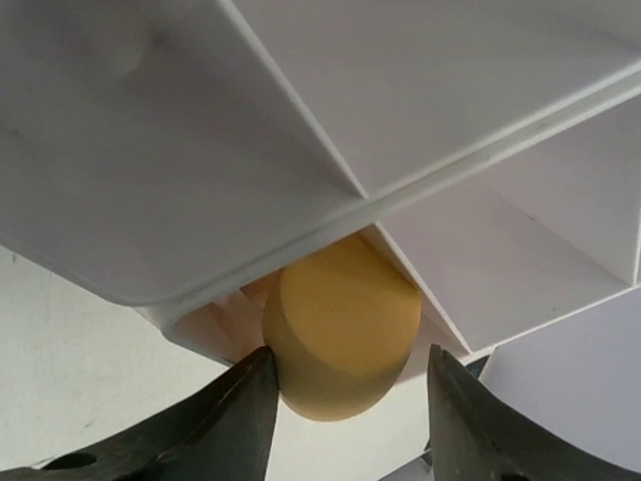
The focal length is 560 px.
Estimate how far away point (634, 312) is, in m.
0.367
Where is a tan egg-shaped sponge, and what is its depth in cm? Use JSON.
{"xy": [341, 315], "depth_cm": 13.4}
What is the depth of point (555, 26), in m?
0.099
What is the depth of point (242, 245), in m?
0.109
